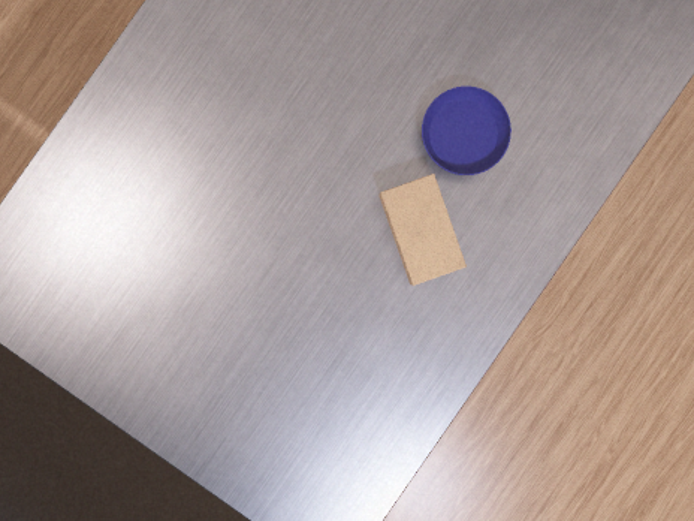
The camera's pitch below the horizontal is 90 deg.
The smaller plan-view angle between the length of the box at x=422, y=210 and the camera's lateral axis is 71 deg.
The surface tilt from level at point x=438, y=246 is 0 deg.
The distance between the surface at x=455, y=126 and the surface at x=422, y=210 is 0.112 metres.
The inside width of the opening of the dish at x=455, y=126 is 0.099 metres.
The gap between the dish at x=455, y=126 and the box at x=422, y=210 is 0.012 metres.
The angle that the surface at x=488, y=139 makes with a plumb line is 89 deg.
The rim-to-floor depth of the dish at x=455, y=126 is 0.018 metres.
